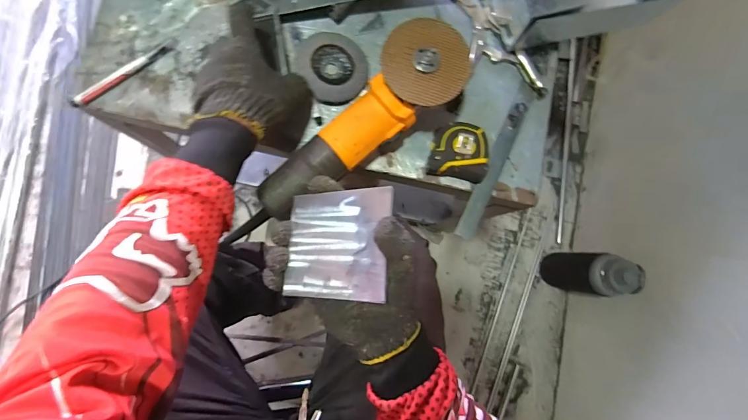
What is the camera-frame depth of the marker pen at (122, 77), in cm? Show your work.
Edge pixels: (71, 106), (175, 42)
Actual size across the line of sight: about 15.3 cm
Size in pixels = sqrt((175 - 71)^2 + (106 - 42)^2) = 122 px
Focal length: about 380 px
Distance = focal length * actual size / size in pixels = 380 * 15.3 / 122 = 47.7 cm
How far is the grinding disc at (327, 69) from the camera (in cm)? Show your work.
Edge pixels: (294, 67), (368, 67)
Actual size across the line of sight: about 9.7 cm
Size in pixels = 368 - 294 = 74 px
Distance = focal length * actual size / size in pixels = 380 * 9.7 / 74 = 49.8 cm
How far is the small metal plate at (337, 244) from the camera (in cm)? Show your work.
Edge pixels: (339, 190), (339, 299)
Actual size across the line of sight: about 10.2 cm
Size in pixels = 299 - 190 = 109 px
Distance = focal length * actual size / size in pixels = 380 * 10.2 / 109 = 35.6 cm
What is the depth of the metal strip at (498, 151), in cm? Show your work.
Edge pixels: (529, 87), (462, 237)
Actual size across the line of sight: about 22.1 cm
Size in pixels = sqrt((529 - 462)^2 + (237 - 87)^2) = 164 px
Distance = focal length * actual size / size in pixels = 380 * 22.1 / 164 = 51.2 cm
